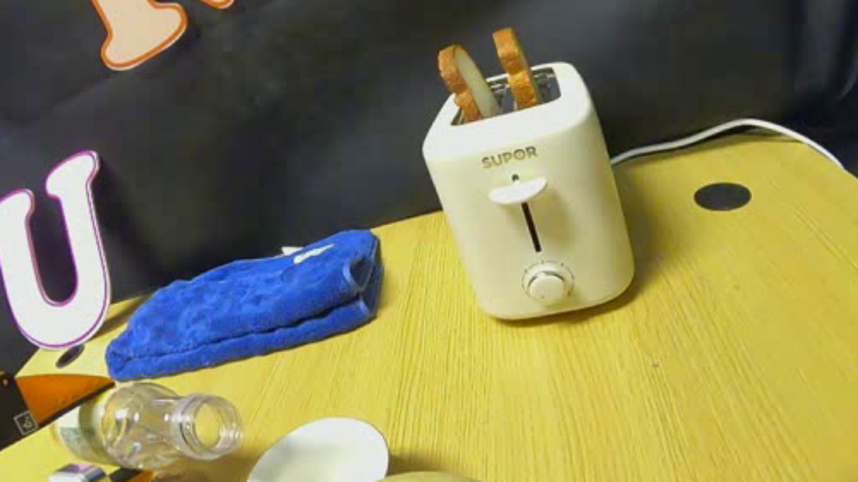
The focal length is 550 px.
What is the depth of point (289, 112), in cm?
63.8
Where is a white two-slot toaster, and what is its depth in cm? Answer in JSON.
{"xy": [519, 160], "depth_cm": 34.8}
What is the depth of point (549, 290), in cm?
38.6
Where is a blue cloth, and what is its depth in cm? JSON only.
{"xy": [282, 302], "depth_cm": 52.5}
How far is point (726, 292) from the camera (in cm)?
36.8
